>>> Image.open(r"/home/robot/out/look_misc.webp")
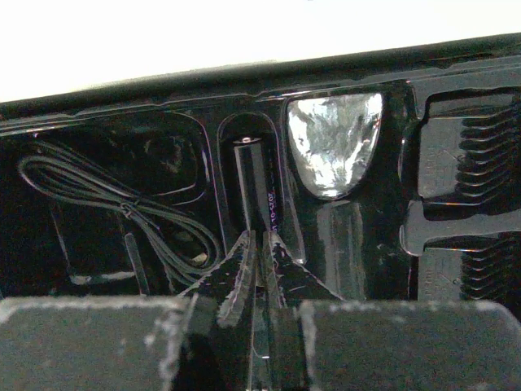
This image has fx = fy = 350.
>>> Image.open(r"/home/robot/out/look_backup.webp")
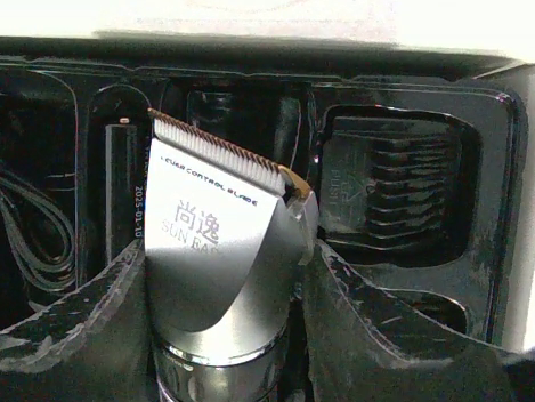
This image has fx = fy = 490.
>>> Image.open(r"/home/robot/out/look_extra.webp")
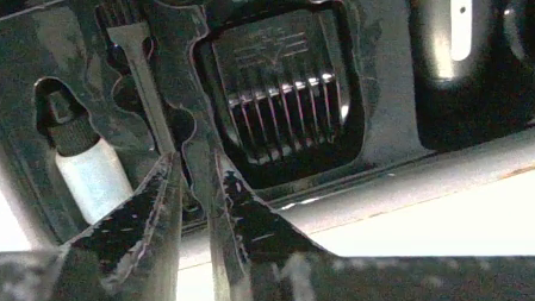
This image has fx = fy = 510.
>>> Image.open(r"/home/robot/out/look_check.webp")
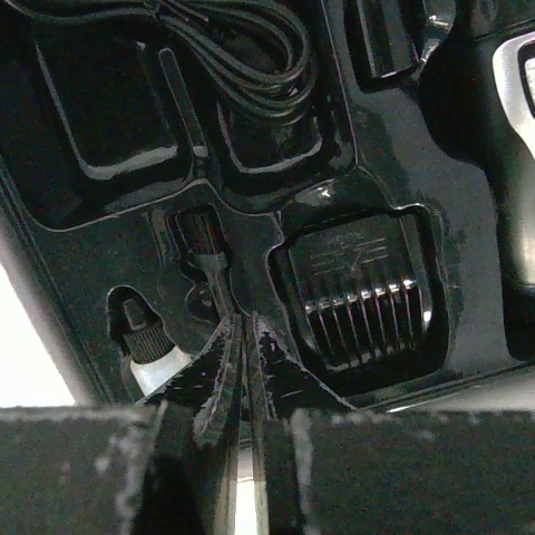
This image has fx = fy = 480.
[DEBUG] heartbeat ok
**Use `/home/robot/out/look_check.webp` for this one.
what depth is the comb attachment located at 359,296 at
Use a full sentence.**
From where the picture was taken, the comb attachment located at 359,296 is about 16.4 cm away.

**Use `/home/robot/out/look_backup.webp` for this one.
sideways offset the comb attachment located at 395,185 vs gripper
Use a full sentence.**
The off-center distance of the comb attachment located at 395,185 from the gripper centerline is 5.4 cm right.

